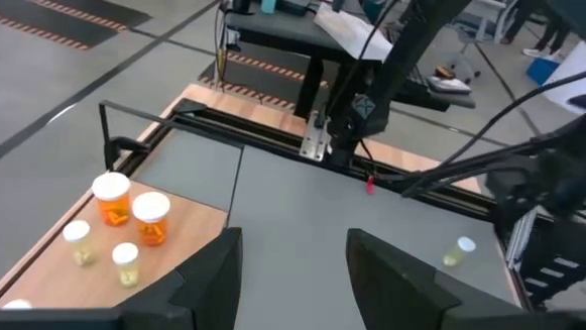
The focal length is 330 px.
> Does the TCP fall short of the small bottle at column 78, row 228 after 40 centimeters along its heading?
nope
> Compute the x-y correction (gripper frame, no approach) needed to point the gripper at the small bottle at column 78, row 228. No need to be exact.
23 centimeters left, then 12 centimeters down
